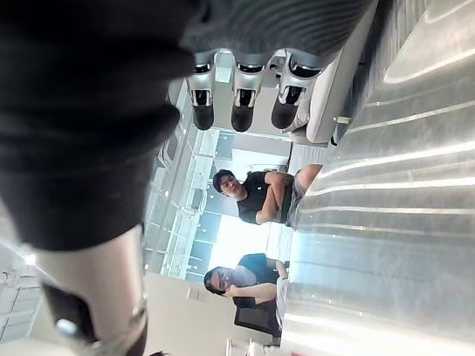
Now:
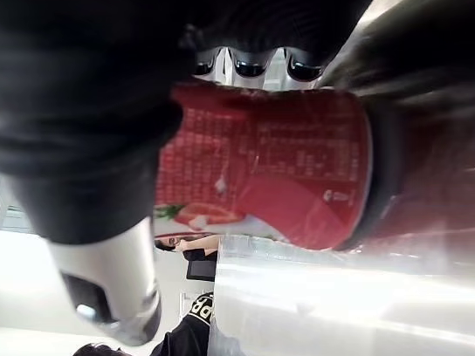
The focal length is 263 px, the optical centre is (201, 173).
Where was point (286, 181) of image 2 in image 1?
moved
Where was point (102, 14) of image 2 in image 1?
on the gripper
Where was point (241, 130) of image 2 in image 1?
moved
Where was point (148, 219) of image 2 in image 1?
on the gripper
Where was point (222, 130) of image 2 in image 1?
moved
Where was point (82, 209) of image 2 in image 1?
on the gripper
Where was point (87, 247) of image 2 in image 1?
on the gripper
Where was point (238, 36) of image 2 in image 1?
on the gripper
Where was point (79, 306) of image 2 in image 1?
on the gripper
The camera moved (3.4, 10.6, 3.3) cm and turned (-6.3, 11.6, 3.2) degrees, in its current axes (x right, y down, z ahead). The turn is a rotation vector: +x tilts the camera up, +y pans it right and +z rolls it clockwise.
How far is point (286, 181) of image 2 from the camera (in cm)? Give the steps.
In image 1: it moved, so can't triangulate
Estimated depth: about 8.3 cm
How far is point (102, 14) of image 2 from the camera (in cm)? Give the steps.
In image 1: it moves with the camera, so can't triangulate
Estimated depth: about 4.2 cm
